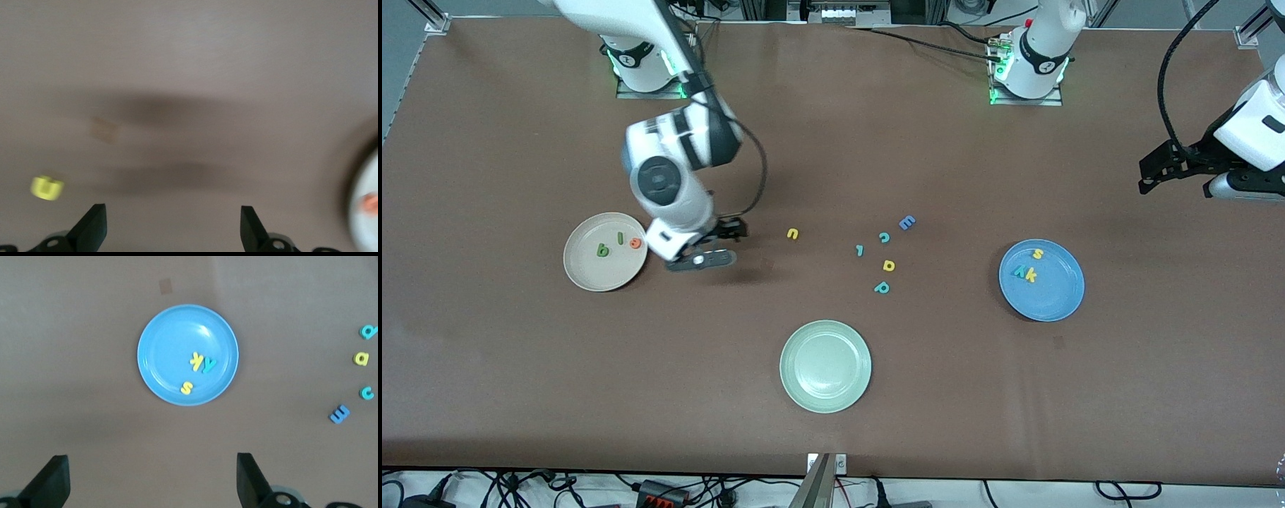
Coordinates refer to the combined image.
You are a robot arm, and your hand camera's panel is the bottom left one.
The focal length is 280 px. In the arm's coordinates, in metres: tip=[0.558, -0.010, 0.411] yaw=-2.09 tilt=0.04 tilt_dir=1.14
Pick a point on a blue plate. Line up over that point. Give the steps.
Blue plate: pixel (170, 341)
Where the gripper would land: (174, 364)
Offset right in the image ≈ -0.009 m
Offset up in the image ≈ 0.047 m
Image right, in the arm's axes = (cos(yaw), sin(yaw)) = (cos(-2.09), sin(-2.09)) = (-0.496, -0.868)
Image up, in the arm's axes = (-sin(yaw), cos(yaw)) = (0.868, -0.496)
Move = offset right * image right + offset up * image up = -0.009 * (-0.496, -0.868) + 0.047 * (0.868, -0.496) = (0.045, -0.015) m
New position = tip + move = (0.558, -0.010) + (0.045, -0.015) = (0.603, -0.025) m
Distance to move = sqrt(0.045^2 + (-0.015)^2) = 0.047 m
Lined up already (within 0.02 m)? 0.047 >= 0.02, so no
